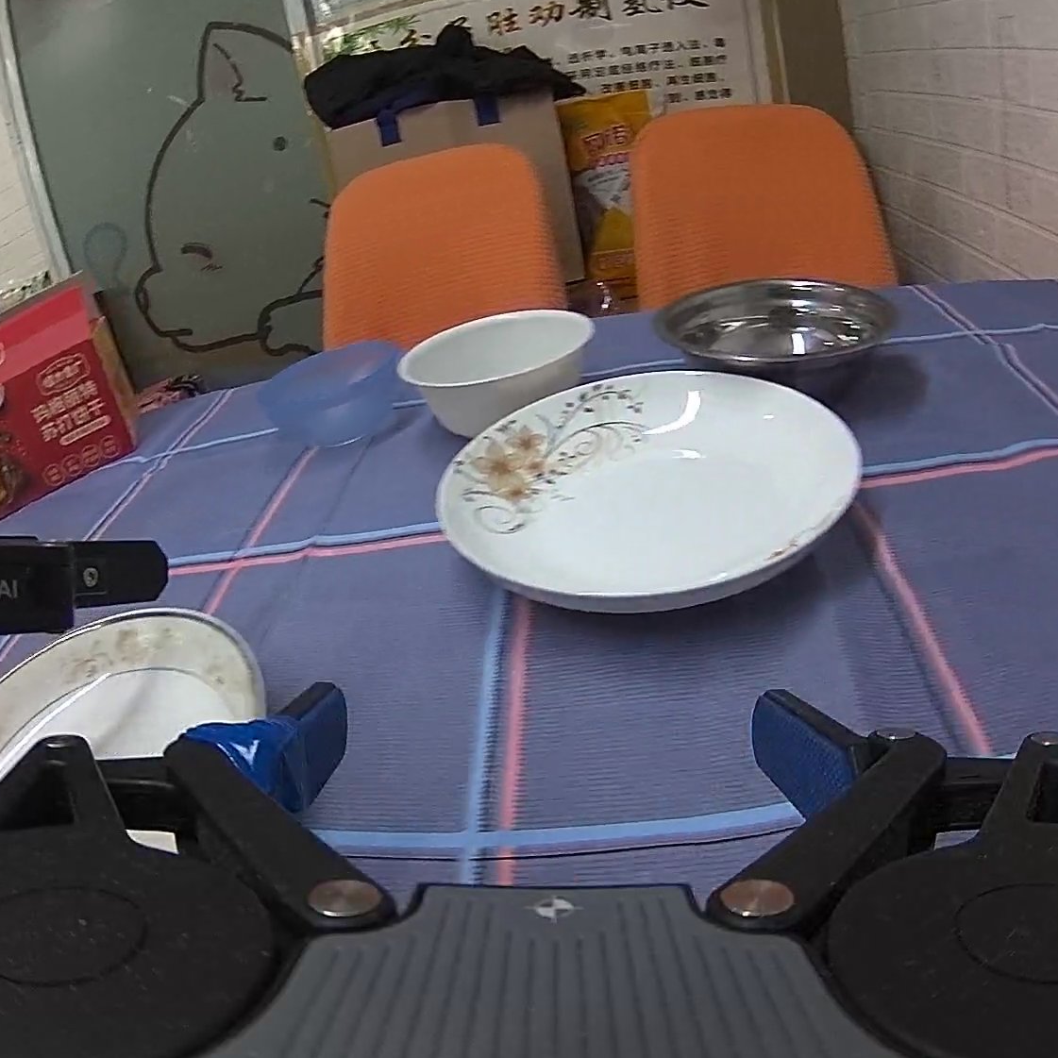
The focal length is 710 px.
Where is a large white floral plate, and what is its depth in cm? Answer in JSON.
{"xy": [653, 493], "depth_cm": 32.5}
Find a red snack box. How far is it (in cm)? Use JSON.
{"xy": [7, 421], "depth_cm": 45.3}
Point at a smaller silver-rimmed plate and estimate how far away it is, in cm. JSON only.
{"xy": [86, 710], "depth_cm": 23.9}
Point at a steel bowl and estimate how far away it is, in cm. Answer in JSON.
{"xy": [780, 322], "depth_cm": 41.7}
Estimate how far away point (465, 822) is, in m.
0.20
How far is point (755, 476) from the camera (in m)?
0.32
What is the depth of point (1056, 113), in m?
0.54
